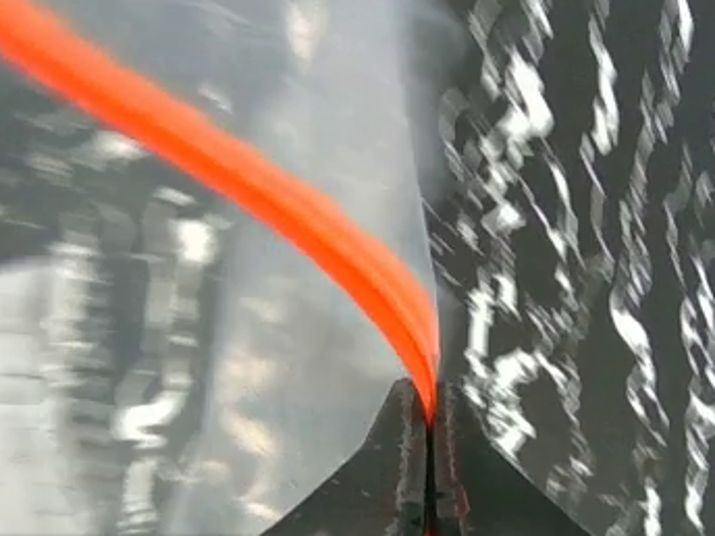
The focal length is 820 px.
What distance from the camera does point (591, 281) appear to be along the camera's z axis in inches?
17.15

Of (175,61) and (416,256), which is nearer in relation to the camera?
(175,61)

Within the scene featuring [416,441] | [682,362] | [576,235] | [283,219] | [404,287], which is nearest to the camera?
[416,441]

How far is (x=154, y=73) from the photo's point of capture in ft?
1.135

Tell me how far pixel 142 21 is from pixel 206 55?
2.8 cm

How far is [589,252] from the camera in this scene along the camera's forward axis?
0.436 metres

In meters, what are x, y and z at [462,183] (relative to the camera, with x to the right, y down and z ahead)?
(0.053, -0.042, 0.404)

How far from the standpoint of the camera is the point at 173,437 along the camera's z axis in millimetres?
343

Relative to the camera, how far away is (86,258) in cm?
33.2

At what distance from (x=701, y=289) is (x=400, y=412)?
39.7 cm

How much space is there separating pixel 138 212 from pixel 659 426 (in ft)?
1.010

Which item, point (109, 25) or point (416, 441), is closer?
point (416, 441)

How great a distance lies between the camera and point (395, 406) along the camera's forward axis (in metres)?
0.132

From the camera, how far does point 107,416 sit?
333 mm

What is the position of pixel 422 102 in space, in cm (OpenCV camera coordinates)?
(3.2, -8.0, 39.7)

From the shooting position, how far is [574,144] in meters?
0.434

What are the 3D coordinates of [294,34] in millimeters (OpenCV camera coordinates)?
(-28, -104, 371)

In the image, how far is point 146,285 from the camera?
341 mm

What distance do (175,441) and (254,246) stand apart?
8.9cm

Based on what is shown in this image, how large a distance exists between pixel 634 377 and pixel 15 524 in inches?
12.43

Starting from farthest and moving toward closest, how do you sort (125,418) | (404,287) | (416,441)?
1. (404,287)
2. (125,418)
3. (416,441)

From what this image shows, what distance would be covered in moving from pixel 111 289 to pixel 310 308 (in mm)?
85

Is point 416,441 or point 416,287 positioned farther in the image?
point 416,287
